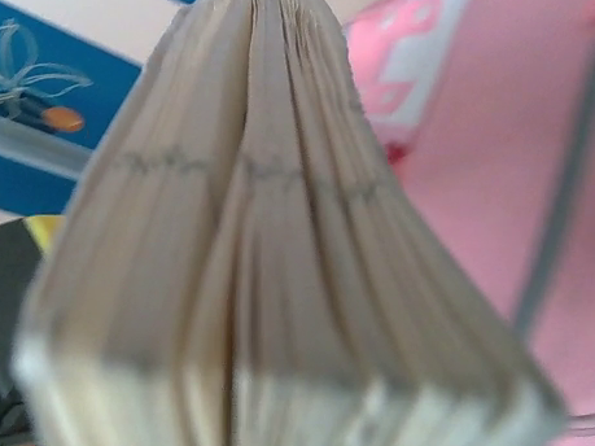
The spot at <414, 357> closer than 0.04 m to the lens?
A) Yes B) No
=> B)
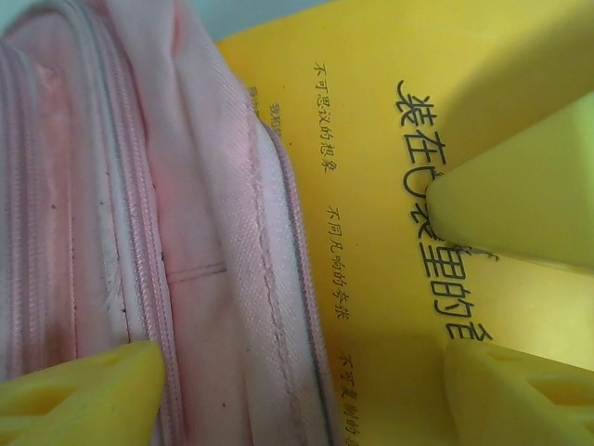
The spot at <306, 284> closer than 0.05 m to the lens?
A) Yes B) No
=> B)
